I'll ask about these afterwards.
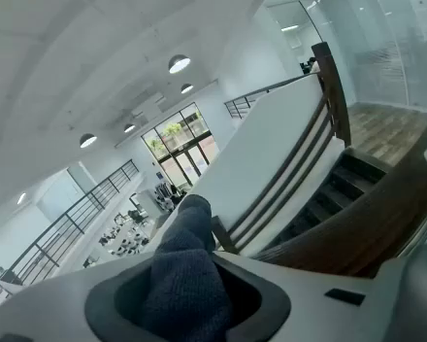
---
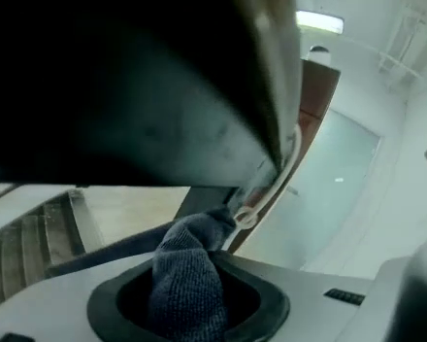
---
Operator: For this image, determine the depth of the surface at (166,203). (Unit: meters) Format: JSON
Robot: {"value_m": 1.85}
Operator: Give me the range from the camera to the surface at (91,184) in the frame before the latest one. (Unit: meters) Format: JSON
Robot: {"value_m": 4.29}
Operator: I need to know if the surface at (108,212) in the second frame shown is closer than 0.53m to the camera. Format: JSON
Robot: {"value": false}
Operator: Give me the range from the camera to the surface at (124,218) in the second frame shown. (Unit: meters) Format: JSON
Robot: {"value_m": 1.17}
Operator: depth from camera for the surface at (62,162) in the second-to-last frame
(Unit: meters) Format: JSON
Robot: {"value_m": 3.28}
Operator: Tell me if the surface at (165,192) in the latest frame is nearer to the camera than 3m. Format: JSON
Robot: {"value": true}
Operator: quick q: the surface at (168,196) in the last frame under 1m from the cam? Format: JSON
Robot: {"value": false}
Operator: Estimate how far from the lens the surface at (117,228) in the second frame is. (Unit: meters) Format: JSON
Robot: {"value_m": 1.00}
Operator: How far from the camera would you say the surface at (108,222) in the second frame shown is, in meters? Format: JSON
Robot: {"value_m": 1.00}
